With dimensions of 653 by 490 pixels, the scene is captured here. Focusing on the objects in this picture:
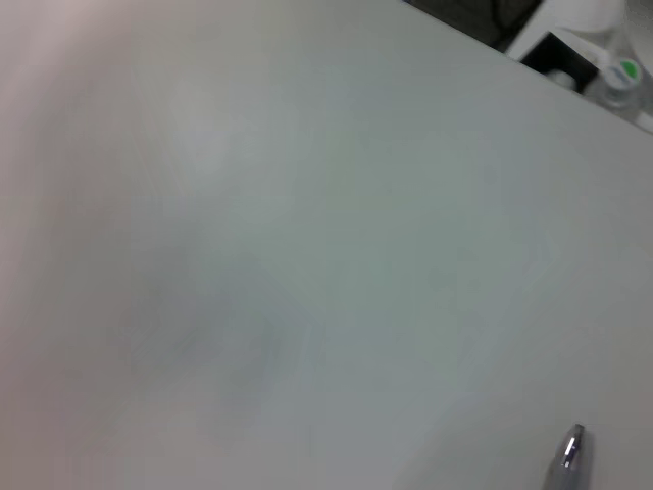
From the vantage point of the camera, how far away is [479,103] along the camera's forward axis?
27.8 centimetres

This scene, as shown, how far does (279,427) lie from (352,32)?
19.0cm

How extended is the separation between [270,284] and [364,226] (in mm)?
53

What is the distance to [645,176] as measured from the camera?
0.826 ft

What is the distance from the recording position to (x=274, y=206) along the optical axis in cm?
30.1

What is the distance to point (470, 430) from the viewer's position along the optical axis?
0.844 feet

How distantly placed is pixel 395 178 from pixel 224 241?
89 mm

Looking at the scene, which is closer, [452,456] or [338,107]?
[452,456]

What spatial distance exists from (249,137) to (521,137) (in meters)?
0.129

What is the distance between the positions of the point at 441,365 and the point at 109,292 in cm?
17.2

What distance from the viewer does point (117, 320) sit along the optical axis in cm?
31.7

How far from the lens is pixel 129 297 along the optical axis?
0.317m

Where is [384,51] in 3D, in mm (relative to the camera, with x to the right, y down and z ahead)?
(31, -93, 296)

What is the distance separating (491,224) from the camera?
0.268 meters

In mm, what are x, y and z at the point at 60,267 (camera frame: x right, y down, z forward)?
(-138, 11, 333)

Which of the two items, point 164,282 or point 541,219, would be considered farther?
point 164,282

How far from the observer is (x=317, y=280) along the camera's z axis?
0.944ft

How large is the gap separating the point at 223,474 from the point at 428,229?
14.5 cm

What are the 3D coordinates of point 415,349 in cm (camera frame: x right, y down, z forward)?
(4.2, 4.4, 26.9)

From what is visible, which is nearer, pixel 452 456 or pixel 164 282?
pixel 452 456

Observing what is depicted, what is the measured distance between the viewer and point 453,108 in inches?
11.06
